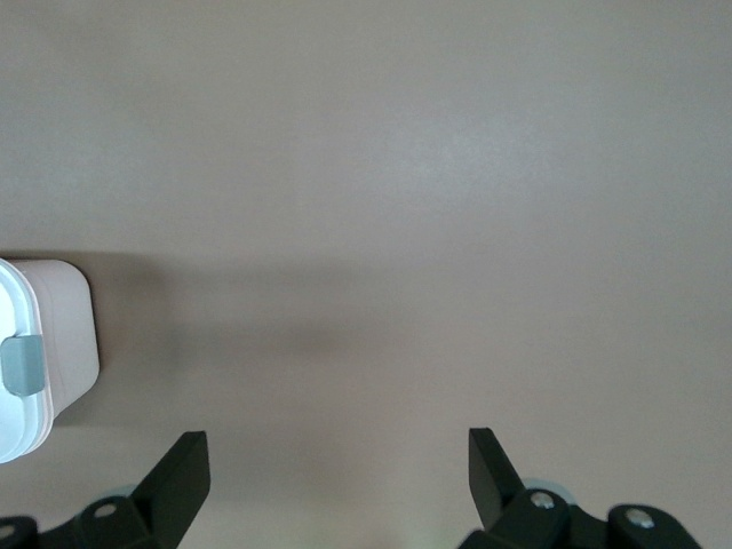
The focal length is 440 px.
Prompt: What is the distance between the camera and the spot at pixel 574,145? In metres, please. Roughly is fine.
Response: 0.57 metres or so.

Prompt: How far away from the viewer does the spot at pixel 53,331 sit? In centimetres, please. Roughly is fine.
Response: I'd estimate 52 centimetres.

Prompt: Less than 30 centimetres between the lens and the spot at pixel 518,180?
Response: No.

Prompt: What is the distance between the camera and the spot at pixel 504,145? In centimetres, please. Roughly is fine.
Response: Somewhere near 57 centimetres.

